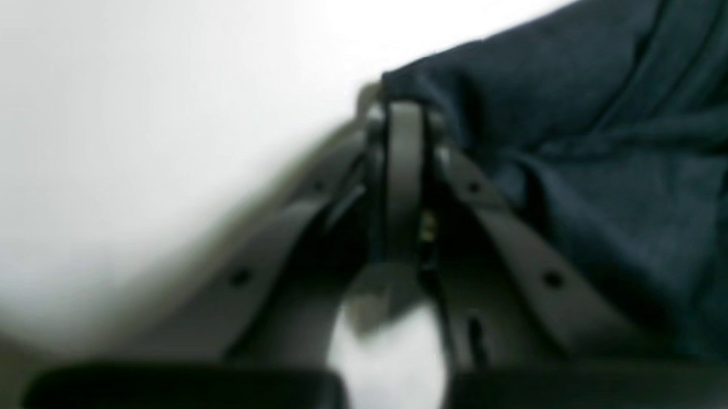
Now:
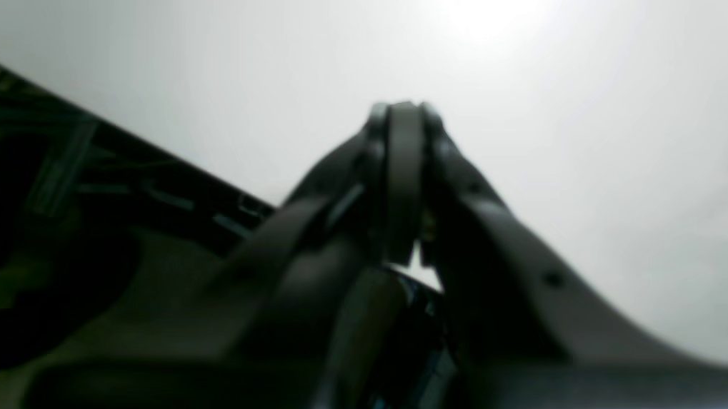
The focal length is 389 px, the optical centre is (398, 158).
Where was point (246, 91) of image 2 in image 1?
[60, 201]
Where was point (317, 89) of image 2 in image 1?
[181, 200]
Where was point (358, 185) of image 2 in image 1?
on the gripper
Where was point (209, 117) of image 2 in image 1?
out of view
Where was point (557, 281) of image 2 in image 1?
on the gripper
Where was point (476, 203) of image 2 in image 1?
on the gripper
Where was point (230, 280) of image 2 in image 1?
on the gripper
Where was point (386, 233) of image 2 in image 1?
on the gripper
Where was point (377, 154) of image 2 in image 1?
on the gripper
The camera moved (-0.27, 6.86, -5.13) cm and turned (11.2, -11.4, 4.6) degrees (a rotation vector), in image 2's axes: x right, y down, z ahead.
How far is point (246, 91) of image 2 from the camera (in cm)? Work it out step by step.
In image 1: (60, 201)
Lens distortion: small
Without the rotation = (60, 201) rotated by (-11.2, 11.4, -4.6) degrees = (173, 291)
Parallax in y = 291 - 91 = 200 px
Pixels from centre = 291 - 158 = 133 px
Depth = (focal length × move down - pixels from centre × move ahead) / parallax = (389 × 6.86 - 133 × (-5.13)) / 200 = (2668.54 - (-682.29)) / 200 = 3350.83 / 200 = 16.8 cm
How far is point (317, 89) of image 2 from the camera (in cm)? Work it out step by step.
In image 1: (181, 200)
Lens distortion: small
Without the rotation = (181, 200) rotated by (-11.2, 11.4, -4.6) degrees = (273, 287)
Parallax in y = 287 - 89 = 198 px
Pixels from centre = 287 - 158 = 129 px
Depth = (focal length × move down - pixels from centre × move ahead) / parallax = (389 × 6.86 - 129 × (-5.13)) / 198 = (2668.54 - (-661.77)) / 198 = 3330.31 / 198 = 16.8 cm
